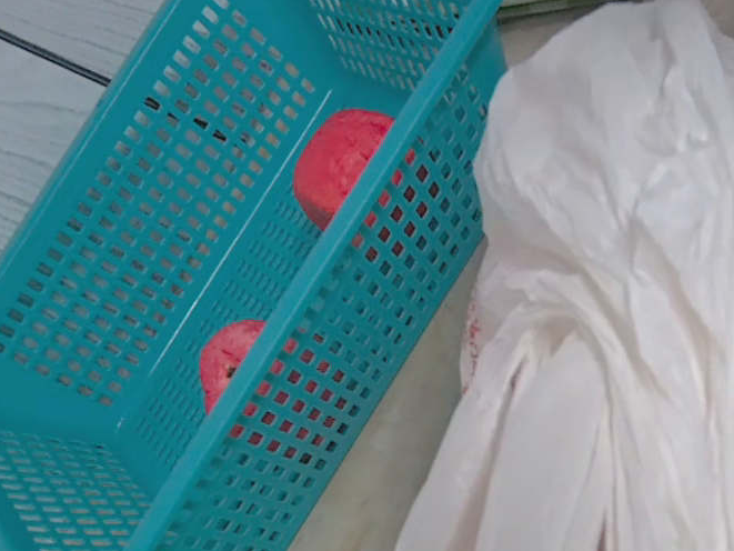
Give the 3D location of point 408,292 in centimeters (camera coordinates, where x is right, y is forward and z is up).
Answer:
(2.3, 37.4, -1.0)

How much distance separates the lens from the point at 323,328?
1.105 ft

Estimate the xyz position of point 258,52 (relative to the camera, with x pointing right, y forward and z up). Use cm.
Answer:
(-6.0, 50.9, 12.2)

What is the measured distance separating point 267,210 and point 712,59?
400 millimetres

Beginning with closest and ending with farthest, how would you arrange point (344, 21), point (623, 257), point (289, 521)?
point (623, 257)
point (289, 521)
point (344, 21)

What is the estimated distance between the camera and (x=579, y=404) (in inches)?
4.34

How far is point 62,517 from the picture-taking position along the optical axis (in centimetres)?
39.5

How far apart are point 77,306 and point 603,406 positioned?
436 mm

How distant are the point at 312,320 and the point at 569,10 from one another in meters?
0.236

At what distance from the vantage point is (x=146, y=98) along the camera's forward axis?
0.490m

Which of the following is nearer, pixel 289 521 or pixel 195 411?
pixel 289 521

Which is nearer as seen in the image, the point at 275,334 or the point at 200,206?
the point at 275,334

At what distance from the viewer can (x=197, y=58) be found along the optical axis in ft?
1.634

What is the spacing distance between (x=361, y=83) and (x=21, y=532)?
1.013 feet

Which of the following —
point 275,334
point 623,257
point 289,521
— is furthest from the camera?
point 289,521

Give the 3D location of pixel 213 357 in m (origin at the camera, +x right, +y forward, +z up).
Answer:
(-0.072, 0.386, -0.041)

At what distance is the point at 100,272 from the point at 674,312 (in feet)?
1.407

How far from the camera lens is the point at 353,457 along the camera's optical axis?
389mm

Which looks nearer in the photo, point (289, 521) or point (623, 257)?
point (623, 257)

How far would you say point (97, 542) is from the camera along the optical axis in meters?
0.384

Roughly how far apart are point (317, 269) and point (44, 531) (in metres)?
0.194

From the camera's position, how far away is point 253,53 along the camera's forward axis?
0.510 metres

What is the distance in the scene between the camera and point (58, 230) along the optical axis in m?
0.478
